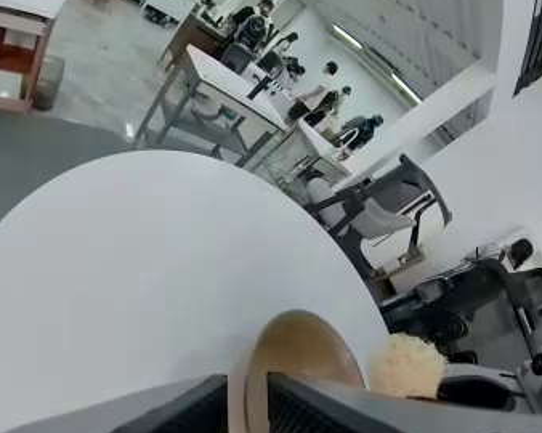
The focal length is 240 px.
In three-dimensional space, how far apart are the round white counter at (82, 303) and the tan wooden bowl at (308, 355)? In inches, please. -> 5.9 in
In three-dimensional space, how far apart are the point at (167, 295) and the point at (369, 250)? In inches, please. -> 84.1 in
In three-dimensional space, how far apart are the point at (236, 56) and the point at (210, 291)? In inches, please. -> 109.7 in
